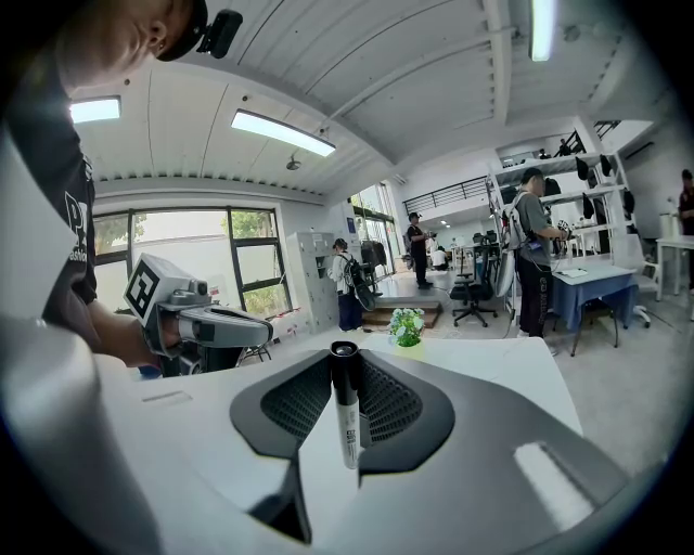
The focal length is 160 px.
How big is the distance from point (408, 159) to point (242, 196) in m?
3.012

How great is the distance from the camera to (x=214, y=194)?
2106mm

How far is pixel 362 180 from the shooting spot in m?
3.033

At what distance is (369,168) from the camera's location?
2833 mm

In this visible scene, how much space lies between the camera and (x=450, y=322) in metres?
2.073

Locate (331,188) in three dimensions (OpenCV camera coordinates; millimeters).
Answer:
(-369, -1955, 3496)

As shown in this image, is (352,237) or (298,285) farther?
(352,237)

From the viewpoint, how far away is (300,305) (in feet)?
9.862

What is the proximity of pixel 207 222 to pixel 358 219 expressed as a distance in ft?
12.532

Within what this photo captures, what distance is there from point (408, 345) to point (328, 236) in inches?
122.87

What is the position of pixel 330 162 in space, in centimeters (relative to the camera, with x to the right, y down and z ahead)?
(-29.6, -192.0, 249.7)

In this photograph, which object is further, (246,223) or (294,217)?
(294,217)

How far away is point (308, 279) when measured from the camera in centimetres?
285.9

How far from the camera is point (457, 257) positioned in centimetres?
475.9

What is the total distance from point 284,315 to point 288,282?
787mm

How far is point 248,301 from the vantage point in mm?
2704
